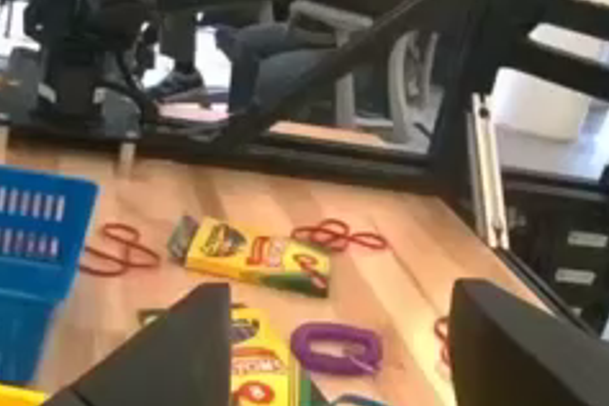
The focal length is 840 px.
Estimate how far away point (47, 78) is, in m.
0.721
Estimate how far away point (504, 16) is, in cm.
75.9
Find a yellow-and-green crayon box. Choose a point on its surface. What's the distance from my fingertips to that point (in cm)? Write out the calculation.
Where the fingertips would meet: at (352, 318), depth ~ 11.0 cm
Yellow-and-green crayon box: at (222, 250), depth ~ 58.2 cm
Forward = object depth - fingertip depth = 58.2 - 11.0 = 47.2 cm
Right of the fingertips ~ -4.7 cm
Down from the fingertips ~ 3.5 cm
Straight-line distance = sqrt(forward**2 + right**2 + down**2) = sqrt(47.2**2 + (-4.7)**2 + 3.5**2) = 47.6 cm
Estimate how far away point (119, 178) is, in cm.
69.3
